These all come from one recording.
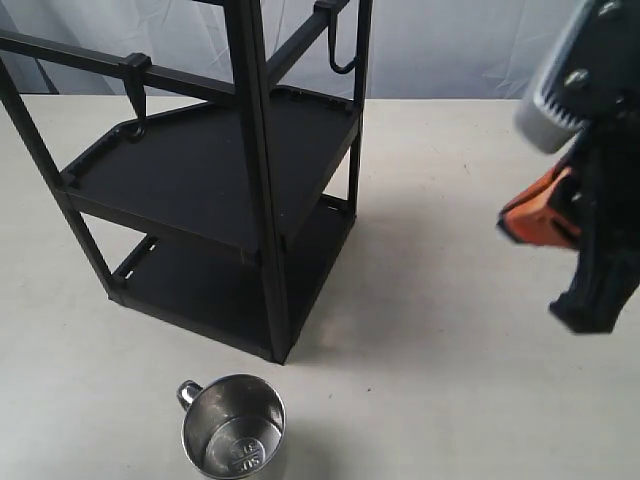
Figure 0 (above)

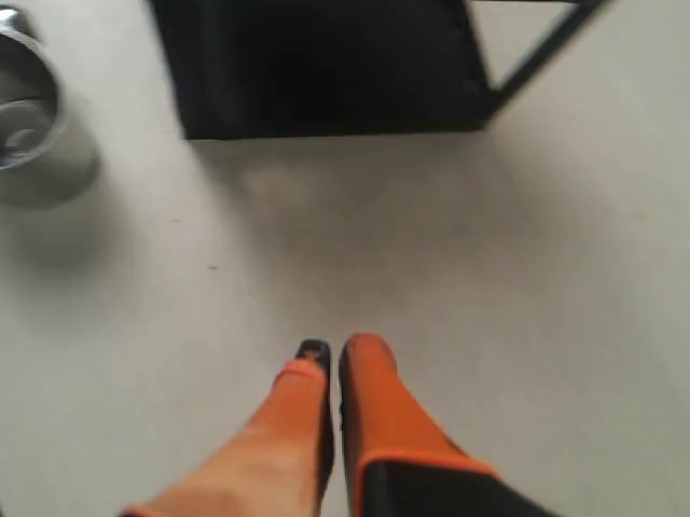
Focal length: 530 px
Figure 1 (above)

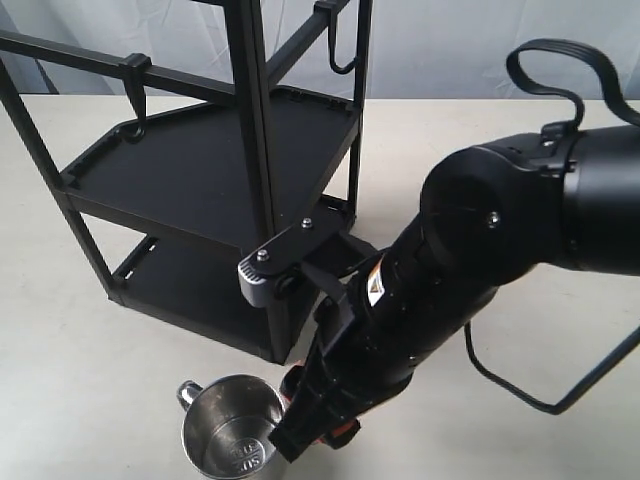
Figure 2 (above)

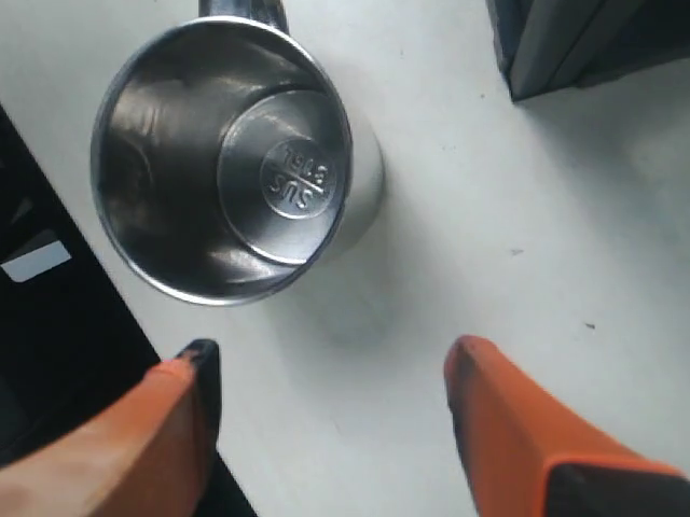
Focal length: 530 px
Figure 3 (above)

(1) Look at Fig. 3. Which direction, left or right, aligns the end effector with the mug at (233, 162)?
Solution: left
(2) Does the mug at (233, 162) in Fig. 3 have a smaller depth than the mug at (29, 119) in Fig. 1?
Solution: yes
